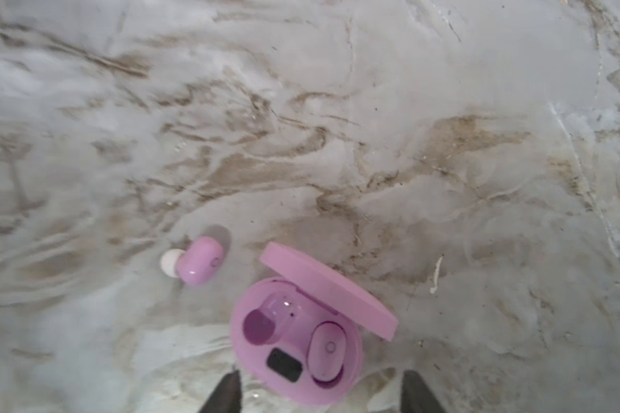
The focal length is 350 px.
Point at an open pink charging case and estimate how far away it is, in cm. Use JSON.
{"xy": [288, 386], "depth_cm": 14.7}
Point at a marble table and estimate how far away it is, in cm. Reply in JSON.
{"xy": [532, 45], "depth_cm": 21.2}
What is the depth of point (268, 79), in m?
0.191
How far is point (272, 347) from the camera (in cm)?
14.8
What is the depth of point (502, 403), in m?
0.171
